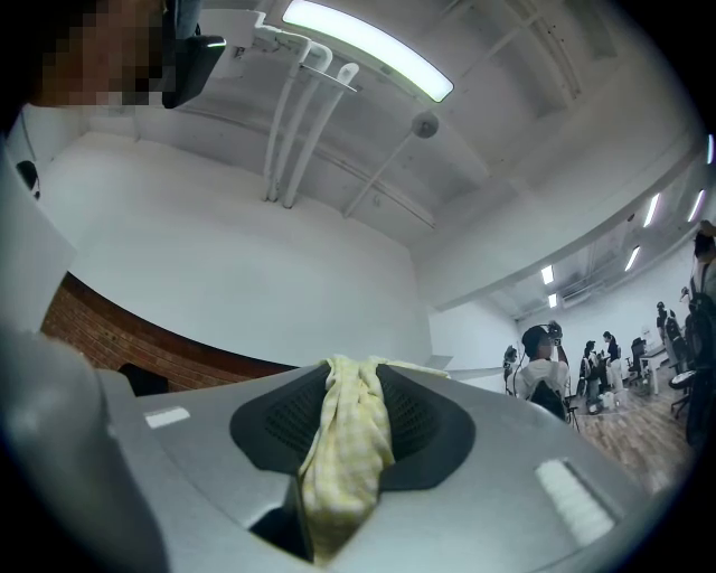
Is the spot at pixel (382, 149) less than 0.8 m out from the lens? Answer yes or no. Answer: No
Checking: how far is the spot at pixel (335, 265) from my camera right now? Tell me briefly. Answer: 1.53 m, roughly.
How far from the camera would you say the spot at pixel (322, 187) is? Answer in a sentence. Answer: It's 1.63 m away.
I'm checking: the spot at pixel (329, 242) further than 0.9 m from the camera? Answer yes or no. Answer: Yes
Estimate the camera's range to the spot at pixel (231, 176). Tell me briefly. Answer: About 1.29 m from the camera.
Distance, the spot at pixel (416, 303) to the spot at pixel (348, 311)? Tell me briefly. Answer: Straight line: 0.90 m.
